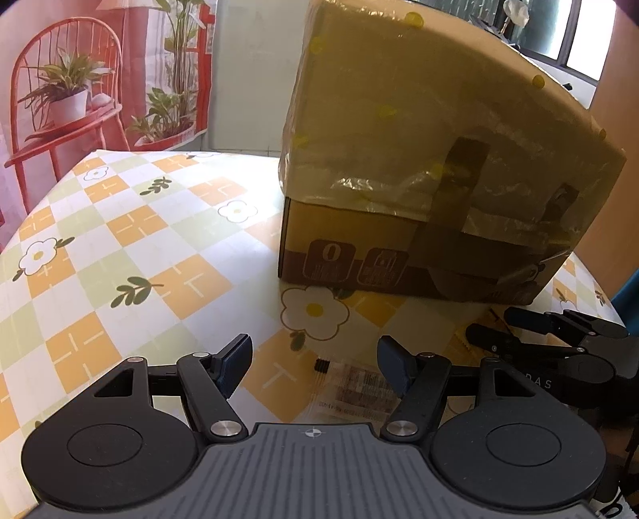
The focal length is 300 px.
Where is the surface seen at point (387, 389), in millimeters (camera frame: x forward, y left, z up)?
(197, -51, -84)

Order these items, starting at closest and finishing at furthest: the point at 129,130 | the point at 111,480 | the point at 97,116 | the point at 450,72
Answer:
1. the point at 111,480
2. the point at 450,72
3. the point at 97,116
4. the point at 129,130

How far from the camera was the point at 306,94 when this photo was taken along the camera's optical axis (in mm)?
145

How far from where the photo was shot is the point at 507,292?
266 mm

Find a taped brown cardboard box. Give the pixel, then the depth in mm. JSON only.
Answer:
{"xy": [431, 168], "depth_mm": 173}

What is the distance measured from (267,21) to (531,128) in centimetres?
149.0

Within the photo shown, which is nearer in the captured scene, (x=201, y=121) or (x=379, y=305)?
(x=379, y=305)

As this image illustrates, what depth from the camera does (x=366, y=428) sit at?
0.200 feet

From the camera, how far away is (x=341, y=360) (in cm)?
21.2

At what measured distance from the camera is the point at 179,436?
5.4cm

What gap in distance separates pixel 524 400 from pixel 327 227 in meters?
0.171

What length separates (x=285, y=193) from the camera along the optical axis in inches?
7.60

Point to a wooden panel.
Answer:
(615, 72)

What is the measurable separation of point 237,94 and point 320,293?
146.8cm

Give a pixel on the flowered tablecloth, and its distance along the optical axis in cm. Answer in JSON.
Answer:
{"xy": [132, 240], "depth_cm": 25.8}

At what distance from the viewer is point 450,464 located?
46mm

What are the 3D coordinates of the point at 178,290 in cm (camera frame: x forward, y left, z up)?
(22.9, 11.3, -1.6)

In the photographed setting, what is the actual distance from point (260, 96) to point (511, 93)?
1.506 m

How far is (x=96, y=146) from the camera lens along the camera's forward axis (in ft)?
2.316

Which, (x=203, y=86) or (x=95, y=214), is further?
(x=203, y=86)
